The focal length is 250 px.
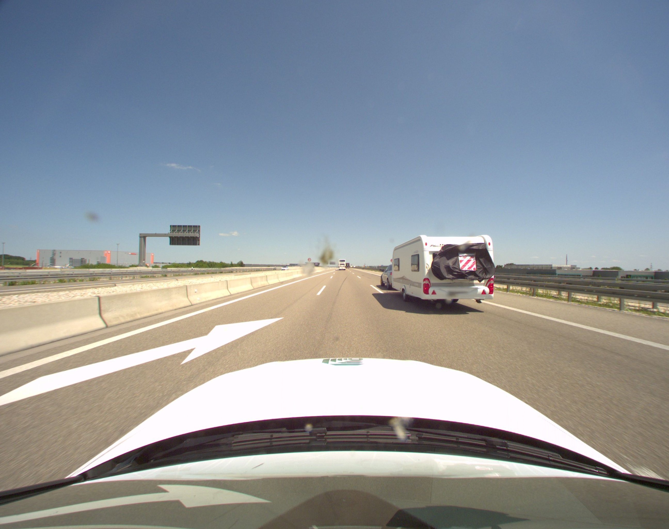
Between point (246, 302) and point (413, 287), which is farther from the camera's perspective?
point (246, 302)

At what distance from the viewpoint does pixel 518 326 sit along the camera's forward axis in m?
6.19

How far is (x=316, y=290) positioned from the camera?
50.8 feet

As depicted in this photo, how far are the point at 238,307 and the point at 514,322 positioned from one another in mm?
8794

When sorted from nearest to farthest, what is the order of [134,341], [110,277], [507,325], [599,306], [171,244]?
[134,341] → [507,325] → [599,306] → [110,277] → [171,244]

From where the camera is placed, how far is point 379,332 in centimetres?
575

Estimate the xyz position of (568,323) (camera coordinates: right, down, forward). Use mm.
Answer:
(5947, 1542, 6500)

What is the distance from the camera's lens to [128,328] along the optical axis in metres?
6.16

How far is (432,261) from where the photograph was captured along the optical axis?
723 cm

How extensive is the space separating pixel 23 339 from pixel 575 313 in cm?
1370

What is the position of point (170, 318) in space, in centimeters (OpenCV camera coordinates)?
(-500, 161, 743)

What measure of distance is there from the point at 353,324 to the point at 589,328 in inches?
220

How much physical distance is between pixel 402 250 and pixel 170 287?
968cm

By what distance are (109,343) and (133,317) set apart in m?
2.51

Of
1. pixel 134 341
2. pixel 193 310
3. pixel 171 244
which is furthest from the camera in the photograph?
pixel 171 244

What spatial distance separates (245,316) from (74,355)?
3.67m

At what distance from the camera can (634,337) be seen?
5185 millimetres

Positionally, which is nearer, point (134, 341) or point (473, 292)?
point (134, 341)

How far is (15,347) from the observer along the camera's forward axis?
4.58 metres

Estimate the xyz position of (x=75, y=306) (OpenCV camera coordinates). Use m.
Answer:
(-6.07, 0.99, 5.76)

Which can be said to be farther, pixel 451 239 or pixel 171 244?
pixel 171 244

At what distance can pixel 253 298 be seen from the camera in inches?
472

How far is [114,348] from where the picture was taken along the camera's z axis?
4.71m
